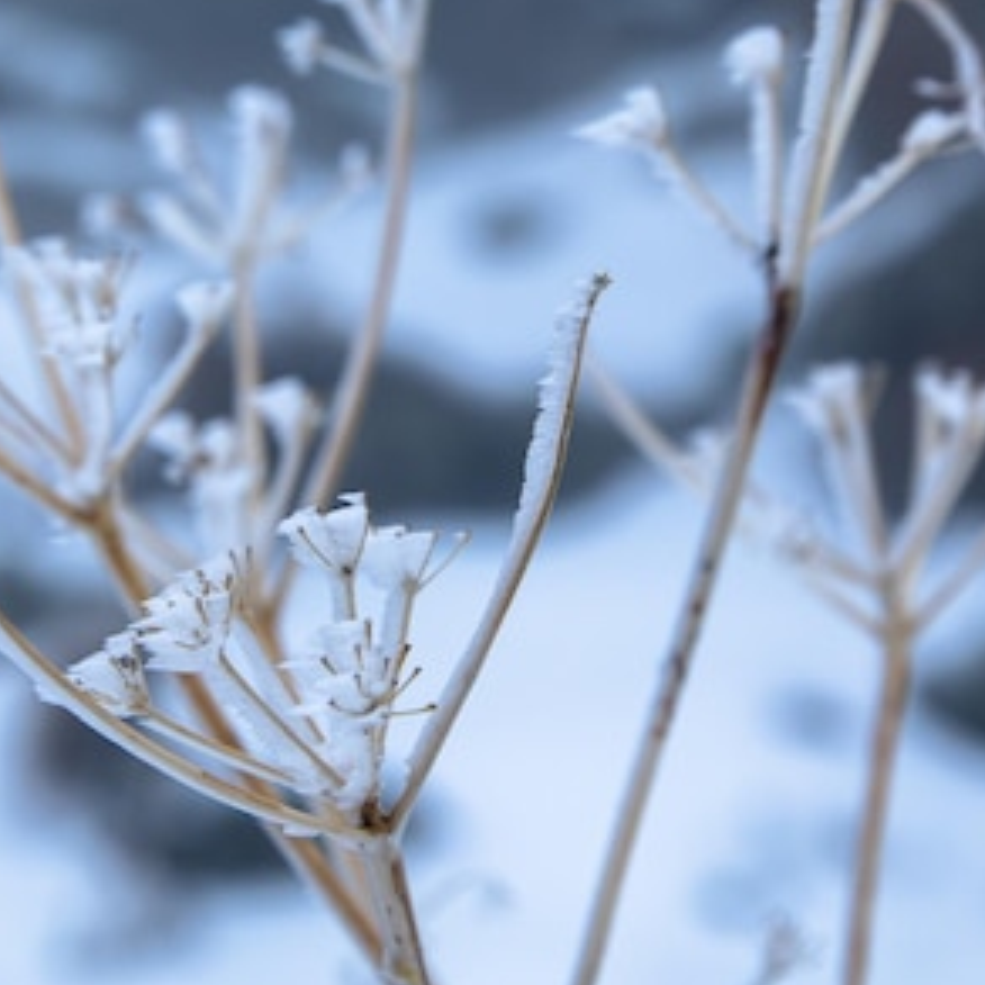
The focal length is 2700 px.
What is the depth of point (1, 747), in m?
1.500
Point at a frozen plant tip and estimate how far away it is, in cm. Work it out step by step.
Position in the image: (264, 686)
Edges: (48, 699), (406, 659)
Apparent span = sqrt((406 - 48)^2 + (699 - 659)^2) = 360 px
True span ≈ 3.0 cm
Distance = focal length * true span / apparent span = 2700 * 3.0 / 360 = 22.5 cm
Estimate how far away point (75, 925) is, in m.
1.399
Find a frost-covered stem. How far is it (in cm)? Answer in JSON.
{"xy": [666, 689], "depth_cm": 27.9}
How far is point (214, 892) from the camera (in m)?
1.393
